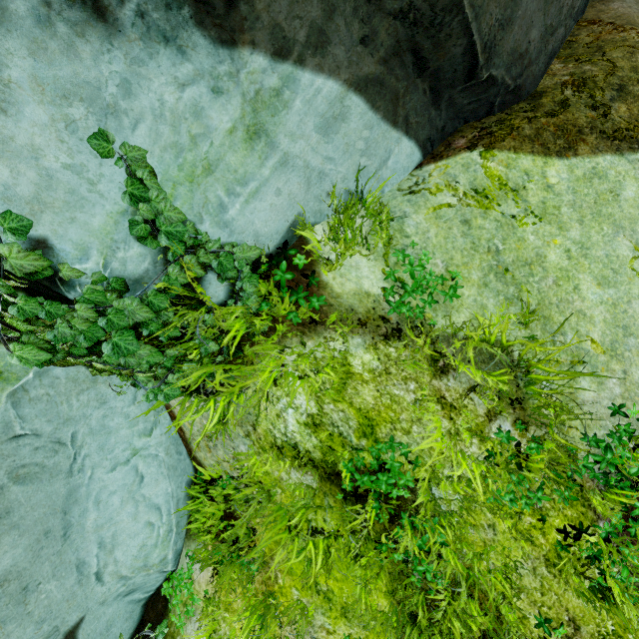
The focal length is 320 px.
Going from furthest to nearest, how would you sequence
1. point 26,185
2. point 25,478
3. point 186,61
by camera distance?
1. point 25,478
2. point 186,61
3. point 26,185

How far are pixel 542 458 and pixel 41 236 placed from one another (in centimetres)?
337

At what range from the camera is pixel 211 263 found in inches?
87.8

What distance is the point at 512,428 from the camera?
7.88ft

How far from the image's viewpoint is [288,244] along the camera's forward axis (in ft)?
8.22

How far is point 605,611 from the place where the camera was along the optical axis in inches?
85.5

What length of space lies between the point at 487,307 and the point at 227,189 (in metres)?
2.11

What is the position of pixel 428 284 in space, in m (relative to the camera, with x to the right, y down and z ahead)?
(0.85, -0.28, 2.48)

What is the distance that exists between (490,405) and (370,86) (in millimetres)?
2361

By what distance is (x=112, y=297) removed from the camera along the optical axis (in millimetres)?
1928

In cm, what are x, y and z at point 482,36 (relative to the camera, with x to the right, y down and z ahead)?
(110, -191, 216)

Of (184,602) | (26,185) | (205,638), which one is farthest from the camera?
(184,602)

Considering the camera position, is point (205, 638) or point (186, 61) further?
point (205, 638)

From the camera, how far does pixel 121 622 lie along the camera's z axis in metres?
3.06

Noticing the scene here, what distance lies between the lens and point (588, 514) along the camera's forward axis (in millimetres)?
2236

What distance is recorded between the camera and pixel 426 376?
2557 millimetres

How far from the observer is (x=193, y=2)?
1.70m

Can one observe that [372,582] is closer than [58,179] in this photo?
No

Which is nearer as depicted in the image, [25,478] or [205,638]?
[25,478]

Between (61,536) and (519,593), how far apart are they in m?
3.53

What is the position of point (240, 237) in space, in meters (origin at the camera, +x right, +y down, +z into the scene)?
(-0.58, -0.60, 2.33)

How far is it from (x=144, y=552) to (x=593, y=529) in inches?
149

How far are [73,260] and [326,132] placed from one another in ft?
5.95
